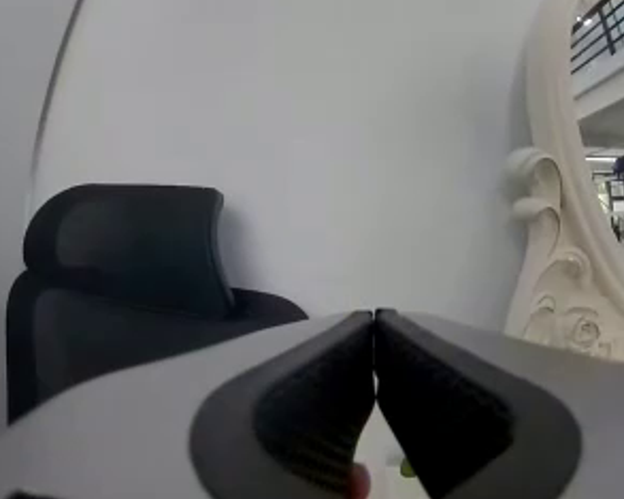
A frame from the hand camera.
The camera sees the surface at x=486, y=229 at a depth of seventeen inches.
Measured in 3D, the distance from the surface at x=282, y=267 to the surface at x=233, y=133 is nine inches.
Measured from the camera, the surface at x=148, y=148 is twenty-one inches away.
The distance from the camera to the surface at x=333, y=246 is nineteen inches.
From the surface at x=384, y=122 to the surface at x=486, y=229 it is nine inches.
Relative to the camera, the surface at x=233, y=133 sits at a depth of twenty inches.
